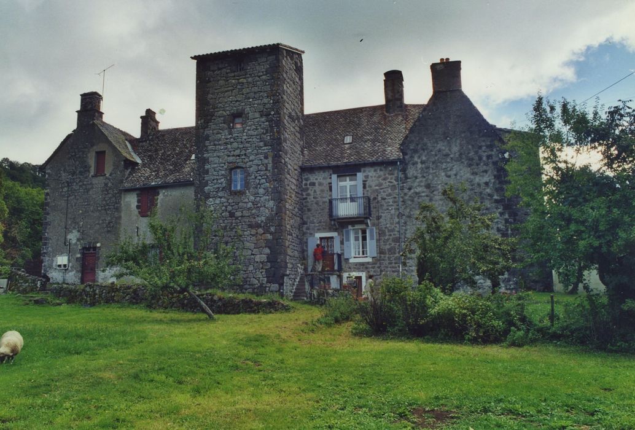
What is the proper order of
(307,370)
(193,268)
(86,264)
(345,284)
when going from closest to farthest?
(307,370), (193,268), (345,284), (86,264)

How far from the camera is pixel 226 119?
23.4 meters

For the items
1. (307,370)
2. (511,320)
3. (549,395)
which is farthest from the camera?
(511,320)

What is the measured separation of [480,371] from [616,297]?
463 centimetres

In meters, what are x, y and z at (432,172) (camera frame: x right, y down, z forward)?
(4.71, -1.72, 23.55)

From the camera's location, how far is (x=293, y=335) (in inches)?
566

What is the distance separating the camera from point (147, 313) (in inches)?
701

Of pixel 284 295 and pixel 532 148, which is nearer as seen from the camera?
pixel 532 148

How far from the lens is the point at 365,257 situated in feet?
77.2

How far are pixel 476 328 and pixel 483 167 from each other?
10870 millimetres

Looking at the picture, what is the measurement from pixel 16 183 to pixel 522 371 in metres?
43.8

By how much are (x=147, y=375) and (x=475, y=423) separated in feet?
18.2

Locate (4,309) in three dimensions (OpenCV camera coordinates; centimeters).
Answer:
(-1004, 305, 1847)

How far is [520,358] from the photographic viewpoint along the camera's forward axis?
37.3 ft

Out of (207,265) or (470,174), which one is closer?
(207,265)

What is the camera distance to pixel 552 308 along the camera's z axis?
13.6 m

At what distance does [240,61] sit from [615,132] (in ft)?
49.0

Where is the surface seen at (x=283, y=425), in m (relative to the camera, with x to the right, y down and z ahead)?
(-0.47, 2.88, 7.87)

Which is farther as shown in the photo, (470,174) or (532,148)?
(470,174)

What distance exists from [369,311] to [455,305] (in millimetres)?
2298

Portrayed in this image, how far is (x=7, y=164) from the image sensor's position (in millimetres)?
50812

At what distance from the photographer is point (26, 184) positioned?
48438mm

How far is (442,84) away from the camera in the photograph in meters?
24.2
